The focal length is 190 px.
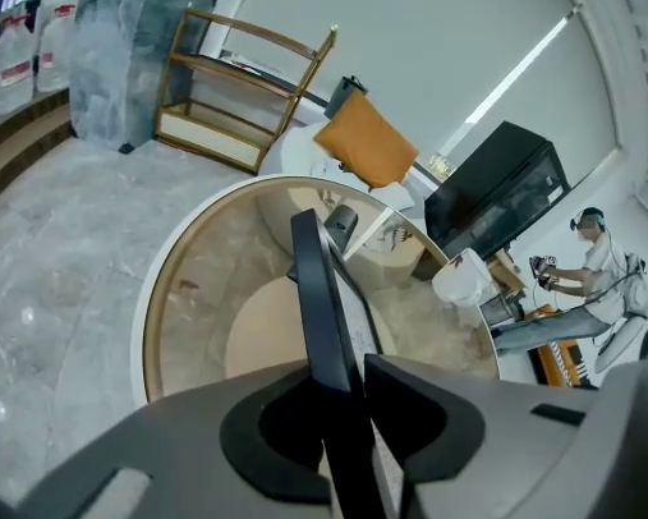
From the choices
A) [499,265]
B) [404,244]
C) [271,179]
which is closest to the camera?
[271,179]

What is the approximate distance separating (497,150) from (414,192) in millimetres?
520

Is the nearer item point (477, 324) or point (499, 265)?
point (477, 324)

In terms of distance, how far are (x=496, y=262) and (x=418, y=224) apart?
0.741m

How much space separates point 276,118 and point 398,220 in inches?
41.40

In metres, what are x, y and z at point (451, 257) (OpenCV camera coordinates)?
(0.737, -0.014, 0.973)

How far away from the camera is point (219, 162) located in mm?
909

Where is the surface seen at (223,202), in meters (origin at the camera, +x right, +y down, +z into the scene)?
(-0.126, -0.070, 0.223)

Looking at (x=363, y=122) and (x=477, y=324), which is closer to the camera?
(x=477, y=324)

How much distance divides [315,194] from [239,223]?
164 millimetres

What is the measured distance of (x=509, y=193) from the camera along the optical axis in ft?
2.064

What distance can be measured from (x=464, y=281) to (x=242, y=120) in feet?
4.405

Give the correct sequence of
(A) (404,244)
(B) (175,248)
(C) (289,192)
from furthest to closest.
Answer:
1. (A) (404,244)
2. (C) (289,192)
3. (B) (175,248)

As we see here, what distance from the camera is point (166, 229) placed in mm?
594

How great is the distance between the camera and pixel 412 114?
107.7 cm

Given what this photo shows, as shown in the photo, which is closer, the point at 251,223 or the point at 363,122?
the point at 251,223

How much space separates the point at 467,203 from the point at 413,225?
0.643 metres

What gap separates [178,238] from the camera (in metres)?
0.167

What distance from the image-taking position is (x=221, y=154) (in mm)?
870

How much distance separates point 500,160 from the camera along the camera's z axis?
0.657 metres

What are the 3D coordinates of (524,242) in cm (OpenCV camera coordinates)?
(250.8, -23.6, 168.3)

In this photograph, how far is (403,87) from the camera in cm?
95.0

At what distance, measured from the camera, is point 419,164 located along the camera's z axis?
1363 millimetres
